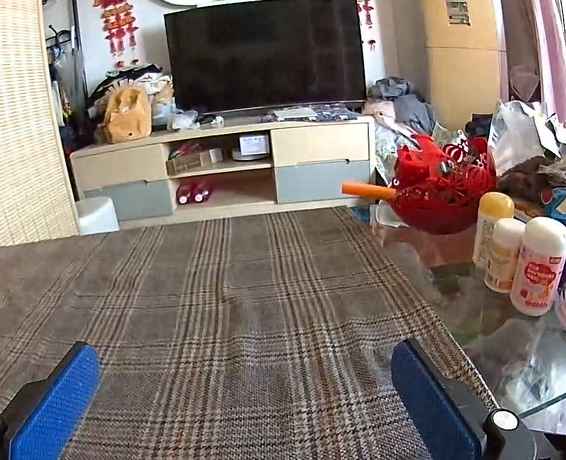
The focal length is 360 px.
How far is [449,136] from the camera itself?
1.65 meters

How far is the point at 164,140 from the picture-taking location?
159.6cm

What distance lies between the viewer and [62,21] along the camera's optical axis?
66.89 inches

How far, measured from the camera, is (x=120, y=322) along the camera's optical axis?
39.8cm

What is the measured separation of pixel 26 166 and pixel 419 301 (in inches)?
46.39

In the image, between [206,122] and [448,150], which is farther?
[206,122]

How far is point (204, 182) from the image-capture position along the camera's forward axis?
1849 mm

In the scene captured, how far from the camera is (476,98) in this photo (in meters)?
1.62

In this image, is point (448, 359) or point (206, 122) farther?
point (206, 122)

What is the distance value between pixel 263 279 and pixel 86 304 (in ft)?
0.81

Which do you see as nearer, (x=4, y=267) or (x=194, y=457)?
(x=194, y=457)

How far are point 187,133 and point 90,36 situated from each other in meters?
1.07

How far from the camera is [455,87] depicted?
1677mm

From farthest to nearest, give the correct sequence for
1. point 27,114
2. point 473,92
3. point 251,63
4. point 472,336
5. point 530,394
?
point 251,63 > point 473,92 > point 27,114 > point 472,336 > point 530,394

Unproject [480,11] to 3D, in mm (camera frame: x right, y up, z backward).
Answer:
(1058, 1125, -1417)

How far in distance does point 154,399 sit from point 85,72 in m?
2.24

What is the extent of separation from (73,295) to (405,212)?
52.9cm

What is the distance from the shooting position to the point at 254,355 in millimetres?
340

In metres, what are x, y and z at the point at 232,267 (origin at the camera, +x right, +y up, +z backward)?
(-0.071, -0.054, -0.510)

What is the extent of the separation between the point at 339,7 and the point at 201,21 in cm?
77.6

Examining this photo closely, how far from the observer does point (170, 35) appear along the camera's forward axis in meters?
1.74

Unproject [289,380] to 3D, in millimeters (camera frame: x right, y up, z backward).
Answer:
(8, -134, -304)

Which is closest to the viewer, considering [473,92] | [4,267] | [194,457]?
[194,457]
